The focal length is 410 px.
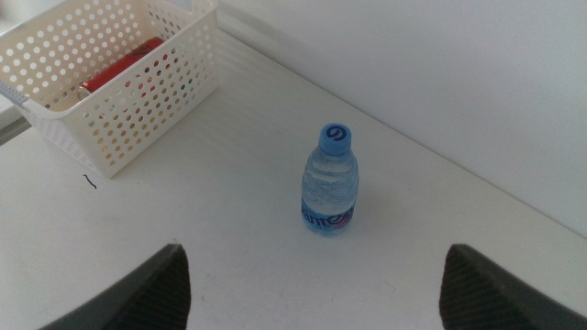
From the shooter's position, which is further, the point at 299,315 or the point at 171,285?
the point at 299,315

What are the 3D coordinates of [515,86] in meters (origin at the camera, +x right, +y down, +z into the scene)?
(0.247, -0.086, 0.465)

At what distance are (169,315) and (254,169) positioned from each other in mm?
482

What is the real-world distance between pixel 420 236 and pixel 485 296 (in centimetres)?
46.1

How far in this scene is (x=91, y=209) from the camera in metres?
0.536

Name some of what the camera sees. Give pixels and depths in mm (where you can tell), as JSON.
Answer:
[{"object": "red can", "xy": [119, 67]}, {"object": "dustbin", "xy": [138, 101], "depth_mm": 525}]

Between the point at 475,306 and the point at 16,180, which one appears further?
the point at 16,180

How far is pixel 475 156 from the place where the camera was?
57.0 cm

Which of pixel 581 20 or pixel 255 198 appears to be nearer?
pixel 581 20

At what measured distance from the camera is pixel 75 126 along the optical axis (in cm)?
46.0

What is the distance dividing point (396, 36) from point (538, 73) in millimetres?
173

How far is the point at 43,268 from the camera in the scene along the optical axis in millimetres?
492

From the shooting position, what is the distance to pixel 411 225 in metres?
0.545

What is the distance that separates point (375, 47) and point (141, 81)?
31.1cm

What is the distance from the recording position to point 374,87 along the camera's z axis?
24.56 inches

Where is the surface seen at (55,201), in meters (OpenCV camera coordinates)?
(-0.310, 0.048, 0.543)

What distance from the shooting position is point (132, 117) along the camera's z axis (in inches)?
21.00

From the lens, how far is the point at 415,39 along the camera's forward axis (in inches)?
20.46
